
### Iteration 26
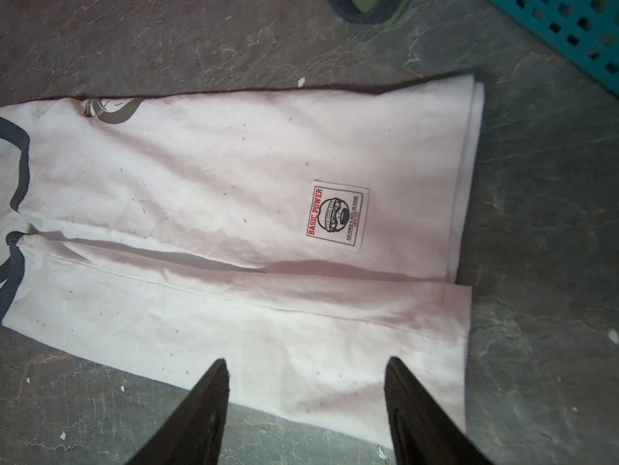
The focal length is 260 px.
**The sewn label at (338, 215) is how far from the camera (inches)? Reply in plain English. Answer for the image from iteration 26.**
Depth: 7.2 inches.


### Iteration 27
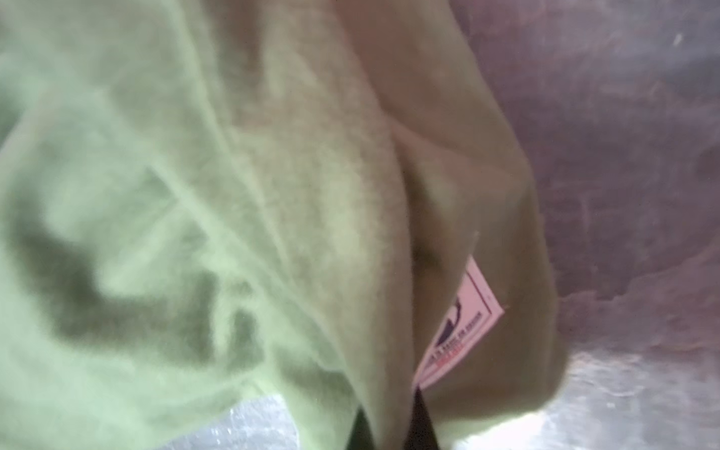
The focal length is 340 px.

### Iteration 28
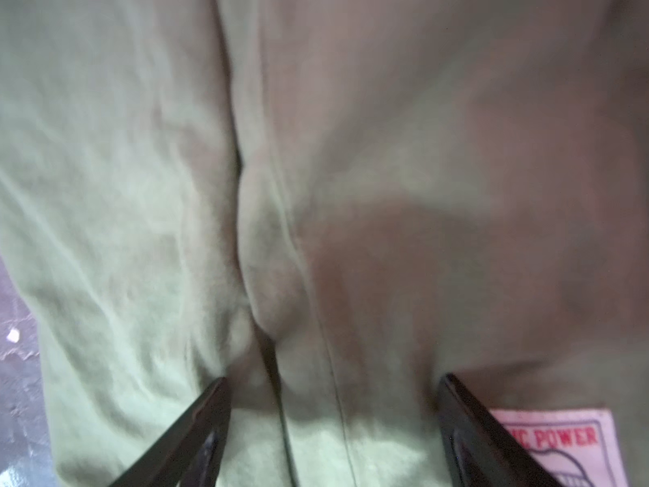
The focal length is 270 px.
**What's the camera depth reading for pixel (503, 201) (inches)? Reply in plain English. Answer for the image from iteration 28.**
It's about 3.1 inches away.

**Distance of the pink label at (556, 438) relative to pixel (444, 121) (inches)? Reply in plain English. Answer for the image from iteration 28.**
Close to 3.9 inches.

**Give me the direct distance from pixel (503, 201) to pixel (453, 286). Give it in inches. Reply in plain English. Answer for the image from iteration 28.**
Estimated: 1.1 inches.

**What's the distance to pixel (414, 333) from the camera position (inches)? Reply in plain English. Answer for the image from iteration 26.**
Around 6.2 inches.

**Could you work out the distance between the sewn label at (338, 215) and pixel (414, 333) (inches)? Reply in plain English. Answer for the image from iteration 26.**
Somewhere around 3.3 inches.

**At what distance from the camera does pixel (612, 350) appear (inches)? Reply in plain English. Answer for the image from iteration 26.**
Close to 5.4 inches.

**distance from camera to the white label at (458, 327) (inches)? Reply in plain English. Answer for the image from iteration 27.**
That's 4.4 inches.

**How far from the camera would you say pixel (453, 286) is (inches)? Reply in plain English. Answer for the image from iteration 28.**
3.4 inches or so.

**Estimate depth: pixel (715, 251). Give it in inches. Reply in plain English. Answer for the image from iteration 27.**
Close to 4.2 inches.

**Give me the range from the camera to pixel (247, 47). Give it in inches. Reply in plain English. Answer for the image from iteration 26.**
8.5 inches.

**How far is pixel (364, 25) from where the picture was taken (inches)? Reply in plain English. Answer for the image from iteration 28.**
Depth: 2.9 inches.

